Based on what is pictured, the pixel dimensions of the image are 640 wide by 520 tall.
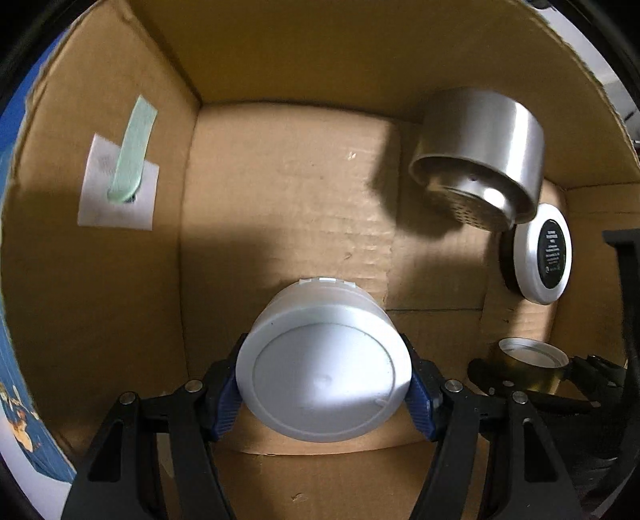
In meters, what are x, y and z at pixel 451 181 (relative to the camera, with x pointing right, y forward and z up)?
(0.053, 0.087, 0.038)

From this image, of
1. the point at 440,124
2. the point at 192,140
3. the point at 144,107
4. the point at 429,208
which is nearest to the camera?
the point at 144,107

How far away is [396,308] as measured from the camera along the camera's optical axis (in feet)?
0.46

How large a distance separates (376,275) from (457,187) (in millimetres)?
65

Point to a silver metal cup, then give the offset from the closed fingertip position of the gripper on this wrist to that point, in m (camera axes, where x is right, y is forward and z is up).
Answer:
(484,152), offset (0.062, -0.060, 0.080)

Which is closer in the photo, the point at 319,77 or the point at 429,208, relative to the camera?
the point at 319,77

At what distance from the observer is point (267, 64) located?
79 mm

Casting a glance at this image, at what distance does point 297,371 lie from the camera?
84 mm

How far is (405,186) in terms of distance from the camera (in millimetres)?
128

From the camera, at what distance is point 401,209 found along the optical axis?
0.13 m

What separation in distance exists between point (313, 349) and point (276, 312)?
18 millimetres

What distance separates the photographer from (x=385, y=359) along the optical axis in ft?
0.28

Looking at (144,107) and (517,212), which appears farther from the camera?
(517,212)

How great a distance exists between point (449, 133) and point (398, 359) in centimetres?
9.2

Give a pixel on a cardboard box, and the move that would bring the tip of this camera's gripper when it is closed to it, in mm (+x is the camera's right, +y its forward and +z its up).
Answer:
(288, 180), offset (-17, -10, 82)

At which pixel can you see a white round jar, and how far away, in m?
[324,372], 0.084 m

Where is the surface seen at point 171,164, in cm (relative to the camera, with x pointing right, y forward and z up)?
(-7.3, 9.5, 5.2)

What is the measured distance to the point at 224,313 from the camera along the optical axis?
0.416 ft

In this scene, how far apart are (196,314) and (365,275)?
0.10 m

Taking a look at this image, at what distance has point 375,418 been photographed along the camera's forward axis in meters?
0.09
